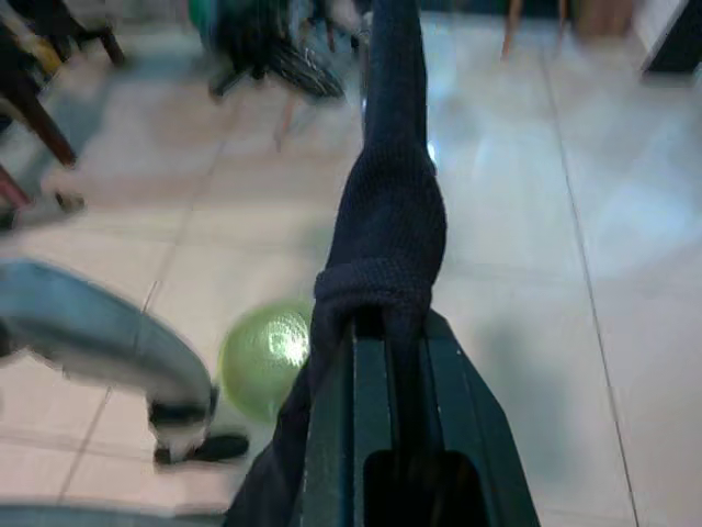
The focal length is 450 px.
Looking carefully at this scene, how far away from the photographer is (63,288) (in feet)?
1.310

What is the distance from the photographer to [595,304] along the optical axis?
0.994 meters

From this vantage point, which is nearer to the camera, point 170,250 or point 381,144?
point 381,144

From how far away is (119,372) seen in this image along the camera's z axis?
469 millimetres

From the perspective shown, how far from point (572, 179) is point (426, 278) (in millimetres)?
1281

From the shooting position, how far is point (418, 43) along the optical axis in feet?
0.490

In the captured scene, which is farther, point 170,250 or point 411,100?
point 170,250

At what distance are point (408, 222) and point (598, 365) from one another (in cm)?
99.8

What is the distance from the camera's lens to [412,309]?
0.082 meters

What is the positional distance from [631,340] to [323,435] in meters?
1.079

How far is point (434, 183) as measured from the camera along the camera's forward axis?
106 millimetres

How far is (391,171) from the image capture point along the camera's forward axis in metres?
0.102

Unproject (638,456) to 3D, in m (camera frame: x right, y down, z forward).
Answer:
(0.546, 0.376, 0.837)

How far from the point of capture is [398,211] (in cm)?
9.7

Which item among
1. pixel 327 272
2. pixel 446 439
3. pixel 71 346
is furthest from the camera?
pixel 71 346

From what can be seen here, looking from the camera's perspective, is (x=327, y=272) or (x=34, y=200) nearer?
(x=327, y=272)

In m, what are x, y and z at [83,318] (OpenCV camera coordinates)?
(-0.250, 0.057, 0.412)

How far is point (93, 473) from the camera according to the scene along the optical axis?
84.0 centimetres

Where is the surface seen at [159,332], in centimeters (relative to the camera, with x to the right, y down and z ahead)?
(-22.0, 8.5, 50.6)

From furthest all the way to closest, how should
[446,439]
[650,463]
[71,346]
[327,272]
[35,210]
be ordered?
[35,210], [650,463], [71,346], [327,272], [446,439]

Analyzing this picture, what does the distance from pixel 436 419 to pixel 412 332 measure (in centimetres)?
1.7

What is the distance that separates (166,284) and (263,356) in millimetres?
324

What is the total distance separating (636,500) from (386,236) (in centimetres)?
98.1
